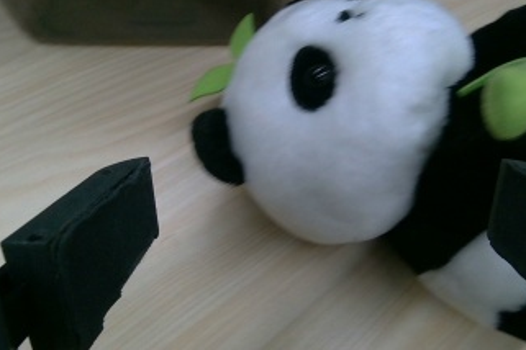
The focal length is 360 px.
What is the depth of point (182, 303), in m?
0.174
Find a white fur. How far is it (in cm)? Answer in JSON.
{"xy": [335, 157], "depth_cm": 13.6}
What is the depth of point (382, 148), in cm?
13.1
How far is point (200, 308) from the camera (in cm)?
17.4
